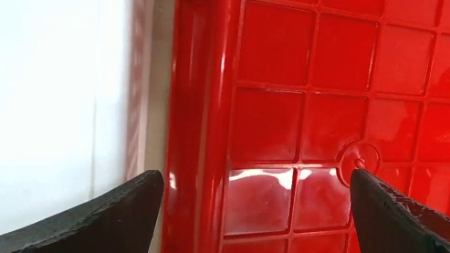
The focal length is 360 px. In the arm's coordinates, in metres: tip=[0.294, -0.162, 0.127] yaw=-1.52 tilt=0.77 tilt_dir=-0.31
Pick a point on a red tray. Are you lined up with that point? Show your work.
Red tray: pixel (346, 41)
Spot straight below the gripper: (238, 162)
Gap right in the image ≈ 0.056 m
Gap up in the image ≈ 0.059 m
Image right, in the arm's axes = (cos(yaw), sin(yaw)) = (cos(-1.52), sin(-1.52)) = (0.051, -0.999)
Image up, in the arm's axes = (-sin(yaw), cos(yaw)) = (0.999, 0.051)
Move = gap right · image right + gap up · image up = 0.056 · (0.051, -0.999) + 0.059 · (0.999, 0.051) = (0.062, -0.053) m
Target = tip + move = (0.294, -0.162) + (0.062, -0.053) = (0.356, -0.215) m
Length of the move = √(0.062² + (-0.053)²) = 0.082 m
Lined up (within 0.02 m)? 0.082 ≥ 0.02, so no
